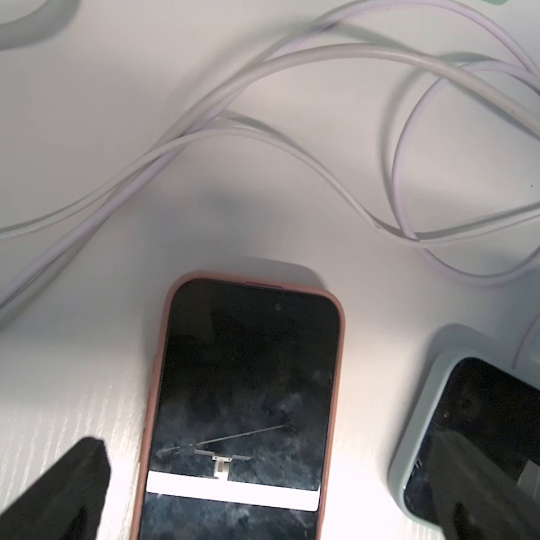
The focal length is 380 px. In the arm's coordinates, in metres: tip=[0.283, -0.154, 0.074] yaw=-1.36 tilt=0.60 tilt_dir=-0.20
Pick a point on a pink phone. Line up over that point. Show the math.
Pink phone: pixel (234, 459)
Where the gripper would land: (236, 371)
Offset right in the image ≈ -0.001 m
Offset up in the image ≈ -0.029 m
Image right, in the arm's axes = (cos(yaw), sin(yaw)) = (cos(-1.36), sin(-1.36)) = (0.209, -0.978)
Image up, in the arm's axes = (-sin(yaw), cos(yaw)) = (0.978, 0.209)
Move = offset right · image right + offset up · image up = -0.001 · (0.209, -0.978) + (-0.029) · (0.978, 0.209) = (-0.029, -0.005) m
Goal = tip + move = (0.283, -0.154) + (-0.029, -0.005) = (0.254, -0.159) m
Length of the move = √((-0.029)² + (-0.005)²) = 0.029 m
Lined up before the move (within 0.02 m)? 0.029 ≥ 0.02, so no
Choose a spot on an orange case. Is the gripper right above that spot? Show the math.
Orange case: pixel (200, 274)
Where the gripper would land: (236, 371)
Offset right in the image ≈ -0.014 m
Offset up in the image ≈ 0.035 m
Image right, in the arm's axes = (cos(yaw), sin(yaw)) = (cos(-1.36), sin(-1.36)) = (0.209, -0.978)
Image up, in the arm's axes = (-sin(yaw), cos(yaw)) = (0.978, 0.209)
Move = offset right · image right + offset up · image up = -0.014 · (0.209, -0.978) + 0.035 · (0.978, 0.209) = (0.031, 0.021) m
Goal = tip + move = (0.283, -0.154) + (0.031, 0.021) = (0.314, -0.133) m
Length of the move = √(0.031² + 0.021²) = 0.037 m
Lined up (within 0.02 m)? 0.037 ≥ 0.02, so no
